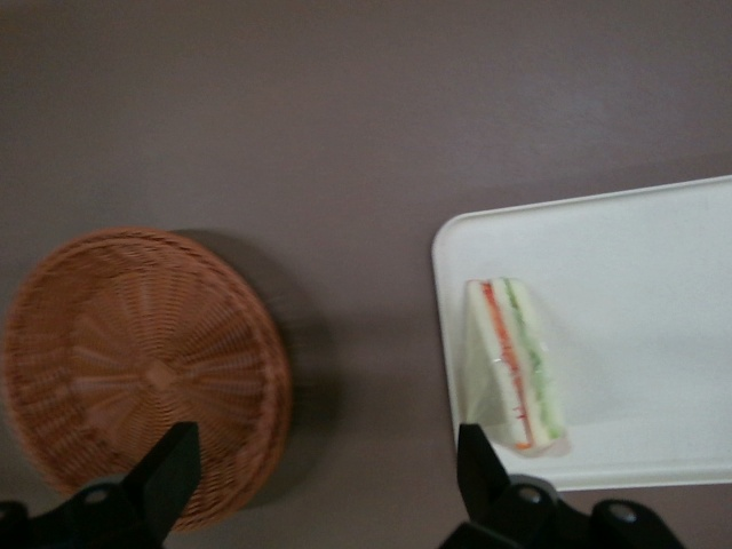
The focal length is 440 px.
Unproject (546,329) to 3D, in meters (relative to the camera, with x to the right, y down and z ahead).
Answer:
(0.159, 0.045, 0.398)

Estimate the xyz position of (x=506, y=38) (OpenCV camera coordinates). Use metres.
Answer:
(0.116, -0.205, 0.374)

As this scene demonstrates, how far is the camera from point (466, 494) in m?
0.10

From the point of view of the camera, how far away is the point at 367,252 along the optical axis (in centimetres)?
41.5

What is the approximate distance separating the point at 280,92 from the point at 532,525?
0.40m

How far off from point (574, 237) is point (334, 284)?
0.22 metres

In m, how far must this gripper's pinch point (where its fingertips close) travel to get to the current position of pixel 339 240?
0.27

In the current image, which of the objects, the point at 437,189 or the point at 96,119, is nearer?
the point at 437,189

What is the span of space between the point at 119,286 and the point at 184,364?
10.1 cm

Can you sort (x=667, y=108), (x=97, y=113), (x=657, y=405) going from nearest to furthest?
(x=667, y=108), (x=657, y=405), (x=97, y=113)

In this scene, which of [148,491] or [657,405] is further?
[657,405]

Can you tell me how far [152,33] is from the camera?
0.42 m

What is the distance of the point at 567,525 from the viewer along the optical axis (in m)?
0.09

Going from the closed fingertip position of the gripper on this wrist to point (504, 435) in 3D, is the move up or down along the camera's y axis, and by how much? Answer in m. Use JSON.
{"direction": "down", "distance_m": 0.062}

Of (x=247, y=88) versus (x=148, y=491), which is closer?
(x=148, y=491)

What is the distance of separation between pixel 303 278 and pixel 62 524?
0.33 m

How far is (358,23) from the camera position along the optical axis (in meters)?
0.39

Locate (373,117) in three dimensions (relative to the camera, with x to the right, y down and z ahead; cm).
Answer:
(0.4, -14.7, 39.8)

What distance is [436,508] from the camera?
1.418 feet

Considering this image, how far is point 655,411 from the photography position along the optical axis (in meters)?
0.39

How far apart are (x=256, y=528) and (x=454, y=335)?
296 millimetres

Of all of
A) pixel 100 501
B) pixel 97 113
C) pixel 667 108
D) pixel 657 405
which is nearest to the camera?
pixel 100 501

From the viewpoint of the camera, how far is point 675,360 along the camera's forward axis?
0.39m

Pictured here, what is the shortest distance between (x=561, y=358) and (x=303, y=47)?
1.197 feet

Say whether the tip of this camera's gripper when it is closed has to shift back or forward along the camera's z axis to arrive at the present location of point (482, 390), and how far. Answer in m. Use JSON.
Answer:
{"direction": "forward", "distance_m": 0.213}

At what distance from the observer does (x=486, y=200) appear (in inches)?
15.47

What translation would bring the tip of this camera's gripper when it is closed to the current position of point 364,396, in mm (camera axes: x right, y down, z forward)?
(7, 61, 269)
